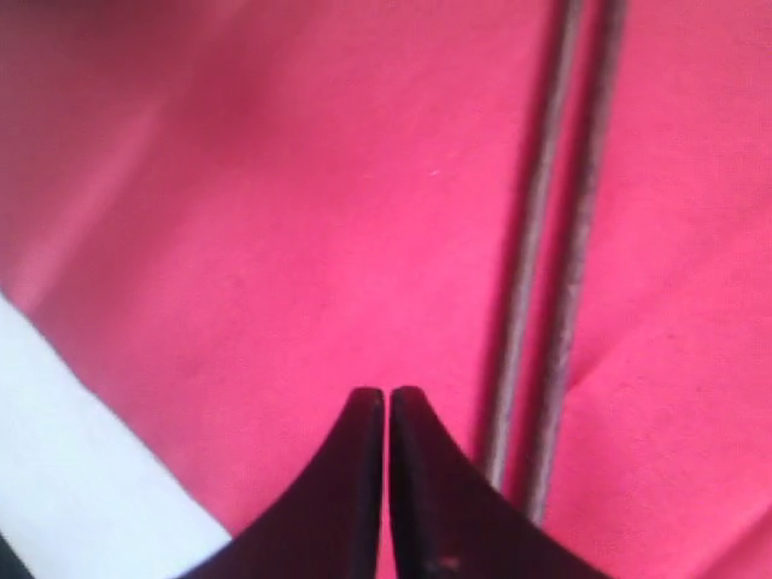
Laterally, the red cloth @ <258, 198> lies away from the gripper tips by 0.039 metres left.
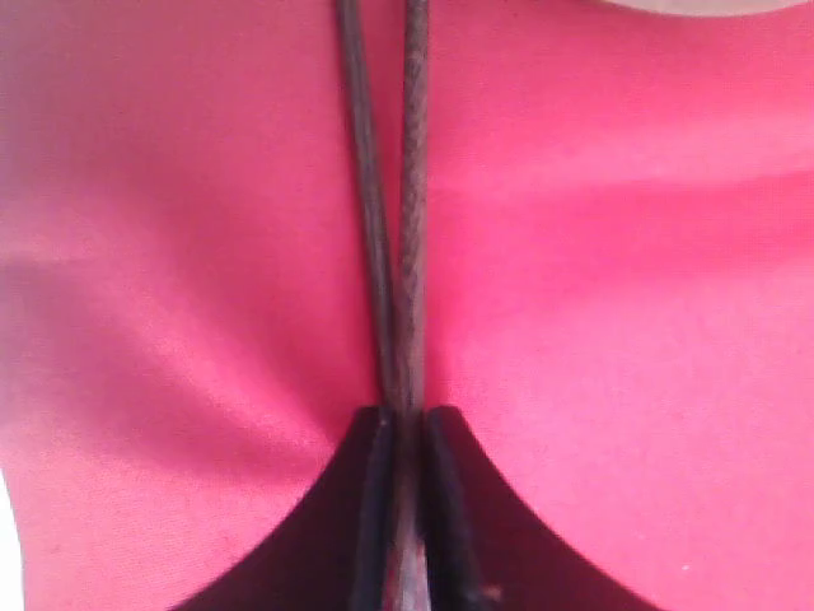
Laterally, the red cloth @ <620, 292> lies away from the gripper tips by 0.047 metres right.
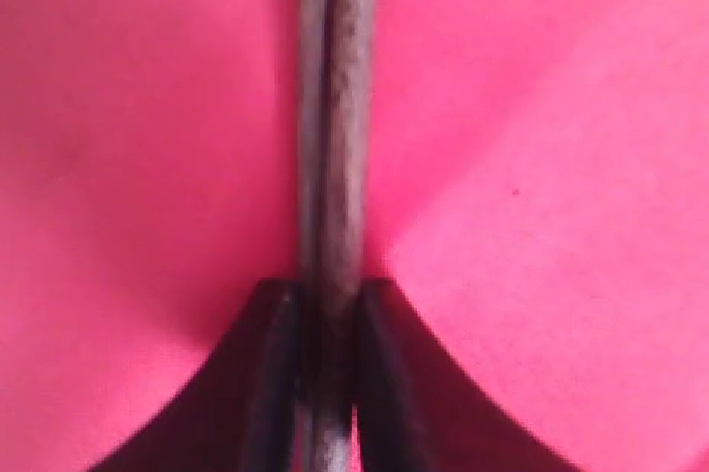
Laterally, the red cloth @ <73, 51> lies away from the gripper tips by 0.038 metres left.
